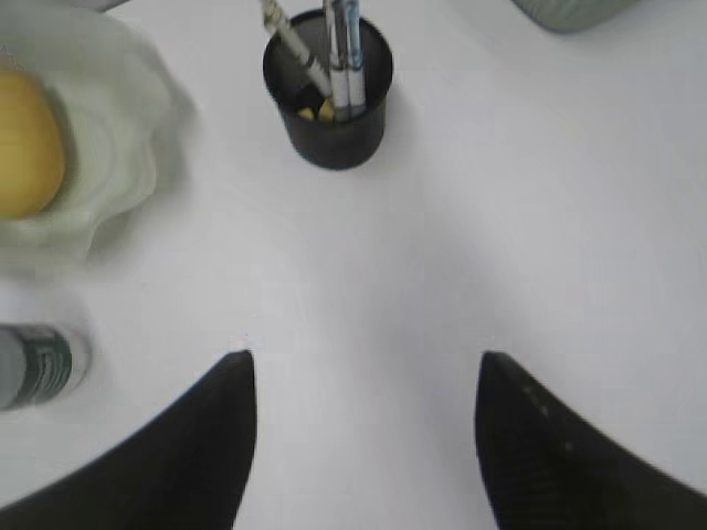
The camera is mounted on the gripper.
[INFO] move to the pen at (276,21) in tool frame: Left by 5.0 cm, then up by 8.1 cm, then forward by 25.0 cm
[INFO] the bottle at (45,359) left/right of gripper: Left
[INFO] the bottle at (45,359) ahead of fingertips along the tool axis: 20.2 cm
